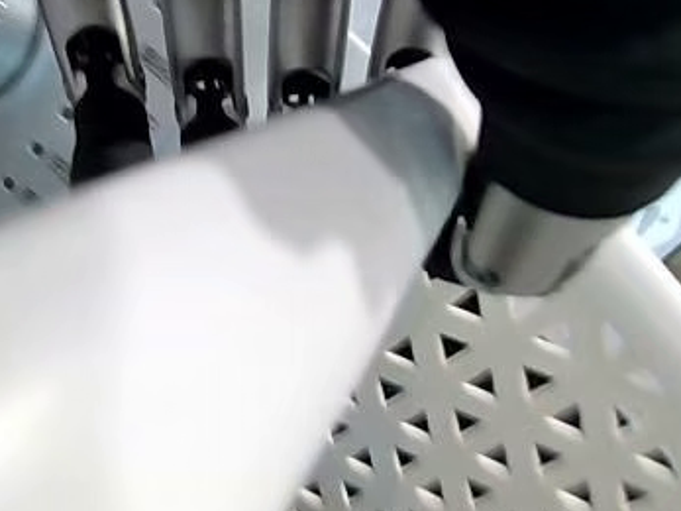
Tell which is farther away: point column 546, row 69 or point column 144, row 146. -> point column 144, row 146
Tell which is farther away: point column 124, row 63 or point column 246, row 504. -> point column 124, row 63
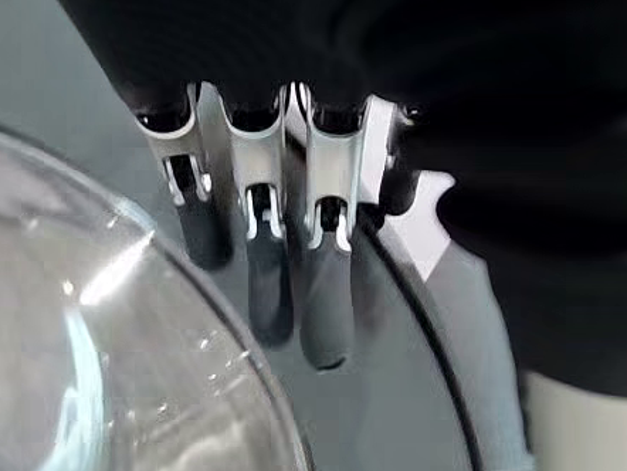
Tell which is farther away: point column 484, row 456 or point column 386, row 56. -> point column 484, row 456
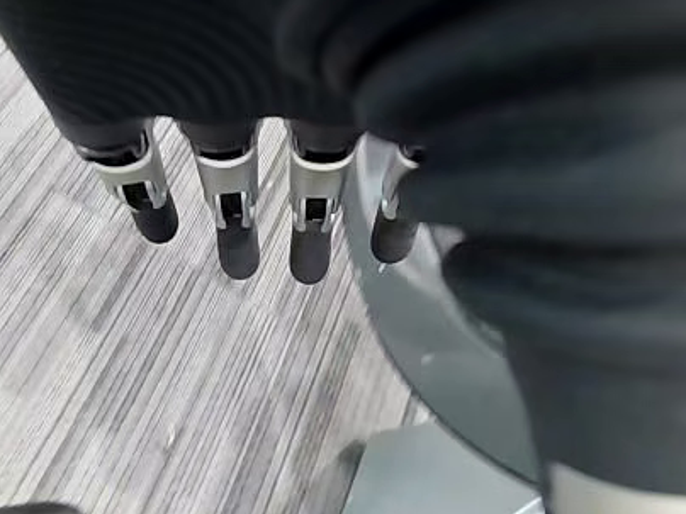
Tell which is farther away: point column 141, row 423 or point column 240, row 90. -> point column 141, row 423
